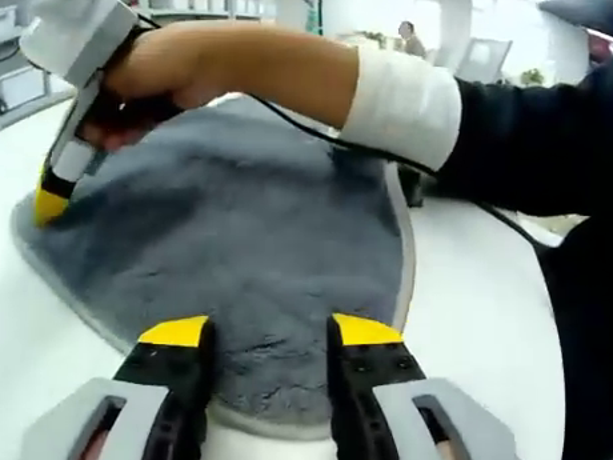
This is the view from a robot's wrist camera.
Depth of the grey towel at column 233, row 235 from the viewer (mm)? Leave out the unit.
168

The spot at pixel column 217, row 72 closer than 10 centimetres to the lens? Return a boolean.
False

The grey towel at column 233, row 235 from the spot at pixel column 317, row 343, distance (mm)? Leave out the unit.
84

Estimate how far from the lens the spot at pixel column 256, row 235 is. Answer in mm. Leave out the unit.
170

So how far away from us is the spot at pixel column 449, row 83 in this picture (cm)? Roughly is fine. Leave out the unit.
17

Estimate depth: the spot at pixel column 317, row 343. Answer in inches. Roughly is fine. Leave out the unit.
5

